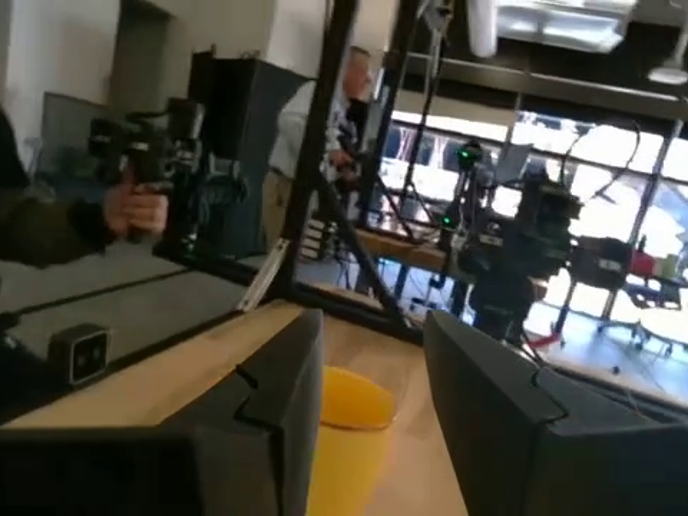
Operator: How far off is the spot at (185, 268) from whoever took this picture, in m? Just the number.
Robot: 0.891
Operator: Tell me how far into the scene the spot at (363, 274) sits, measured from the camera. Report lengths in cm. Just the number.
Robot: 79.6
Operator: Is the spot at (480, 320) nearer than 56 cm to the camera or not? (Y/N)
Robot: N
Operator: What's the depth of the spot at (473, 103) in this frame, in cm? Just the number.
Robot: 448.0
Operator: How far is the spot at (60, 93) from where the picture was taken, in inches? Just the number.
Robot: 141.9
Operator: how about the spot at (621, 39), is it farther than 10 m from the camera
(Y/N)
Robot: N
